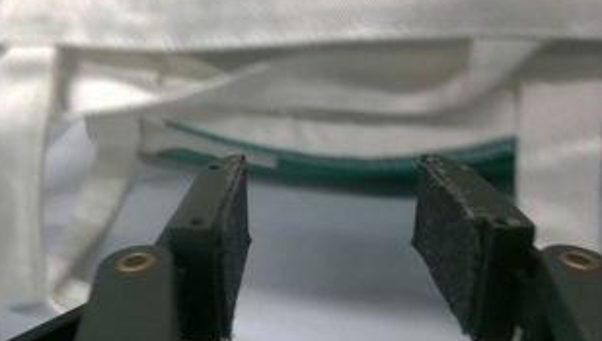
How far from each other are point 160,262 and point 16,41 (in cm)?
15.6

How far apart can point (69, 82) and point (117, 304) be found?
0.152m

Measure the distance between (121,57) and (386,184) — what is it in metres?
0.139

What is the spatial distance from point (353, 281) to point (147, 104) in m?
0.116

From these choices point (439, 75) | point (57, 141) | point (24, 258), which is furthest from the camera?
point (57, 141)

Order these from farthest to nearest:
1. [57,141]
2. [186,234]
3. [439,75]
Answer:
[57,141], [439,75], [186,234]

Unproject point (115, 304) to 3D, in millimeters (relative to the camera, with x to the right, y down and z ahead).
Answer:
(-26, 19, 61)

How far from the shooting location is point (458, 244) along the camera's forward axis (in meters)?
0.082

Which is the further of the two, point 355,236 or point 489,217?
point 355,236

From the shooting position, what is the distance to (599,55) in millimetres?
141

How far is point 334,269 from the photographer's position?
0.620 feet

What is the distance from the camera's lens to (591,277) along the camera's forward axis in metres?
0.065

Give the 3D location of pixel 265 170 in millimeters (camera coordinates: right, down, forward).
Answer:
(-20, 0, 246)

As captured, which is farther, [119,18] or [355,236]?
[355,236]

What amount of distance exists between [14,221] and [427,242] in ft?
0.576

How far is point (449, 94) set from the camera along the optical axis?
0.501 feet

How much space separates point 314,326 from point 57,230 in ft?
0.552

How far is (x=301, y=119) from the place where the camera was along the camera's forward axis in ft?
0.596

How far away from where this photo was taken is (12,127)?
0.572ft

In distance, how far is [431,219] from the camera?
0.096 meters

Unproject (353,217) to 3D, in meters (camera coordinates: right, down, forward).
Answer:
(0.026, 0.023, 0.210)

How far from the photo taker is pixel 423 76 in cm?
15.4

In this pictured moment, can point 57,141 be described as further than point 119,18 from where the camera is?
Yes
